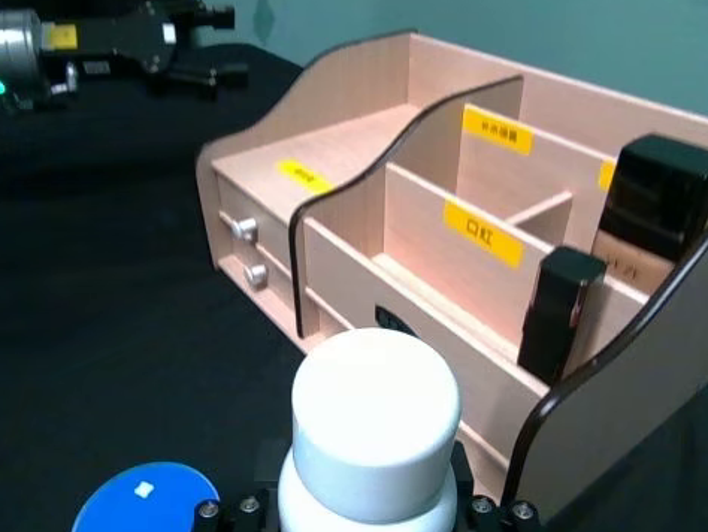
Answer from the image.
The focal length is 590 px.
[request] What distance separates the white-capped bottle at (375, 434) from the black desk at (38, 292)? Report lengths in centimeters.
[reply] 37.8
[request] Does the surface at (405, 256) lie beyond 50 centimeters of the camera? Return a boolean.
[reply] False
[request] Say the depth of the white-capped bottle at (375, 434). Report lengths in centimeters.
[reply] 11.1
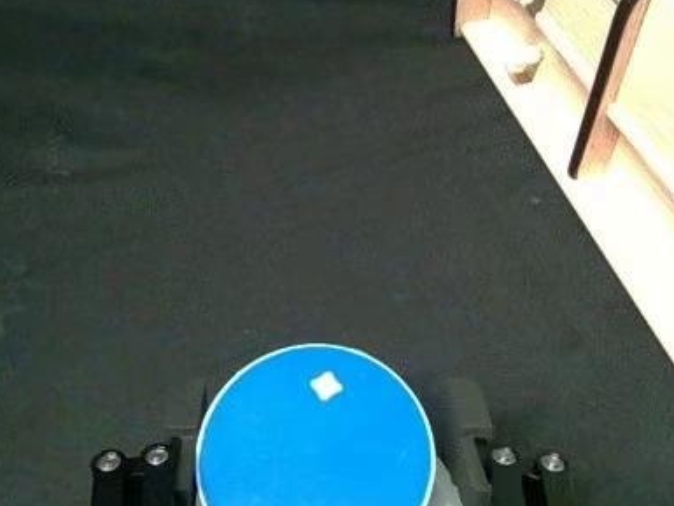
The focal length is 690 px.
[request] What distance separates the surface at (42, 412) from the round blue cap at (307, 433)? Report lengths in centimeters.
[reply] 11.8
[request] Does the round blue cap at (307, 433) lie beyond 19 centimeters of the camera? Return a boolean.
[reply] False
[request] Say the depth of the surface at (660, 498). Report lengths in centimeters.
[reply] 20.7
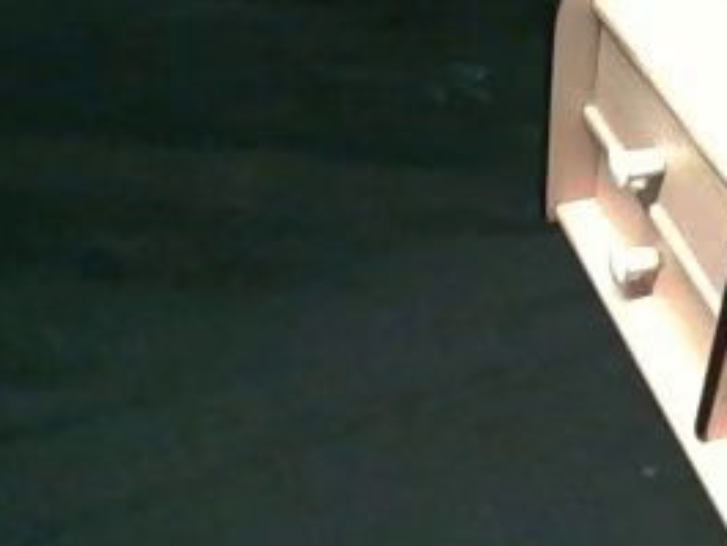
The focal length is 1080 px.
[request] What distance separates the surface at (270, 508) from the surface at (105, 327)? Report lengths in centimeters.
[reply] 9.2
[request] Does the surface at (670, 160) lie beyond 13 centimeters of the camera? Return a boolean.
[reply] True
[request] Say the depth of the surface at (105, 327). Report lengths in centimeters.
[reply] 34.7
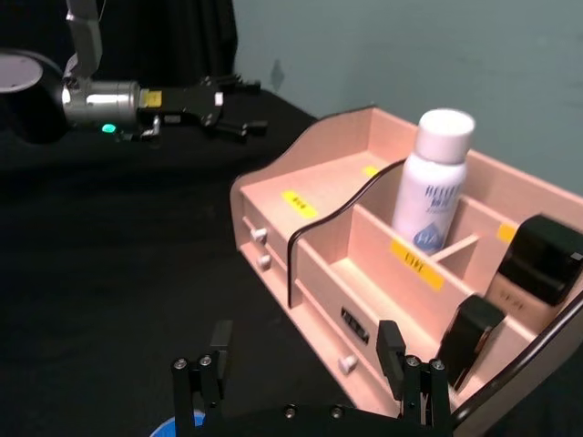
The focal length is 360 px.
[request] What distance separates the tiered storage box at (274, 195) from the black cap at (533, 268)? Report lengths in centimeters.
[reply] 22.5
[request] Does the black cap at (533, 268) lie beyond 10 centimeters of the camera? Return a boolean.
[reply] True
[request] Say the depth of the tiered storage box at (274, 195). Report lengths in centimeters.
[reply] 36.2
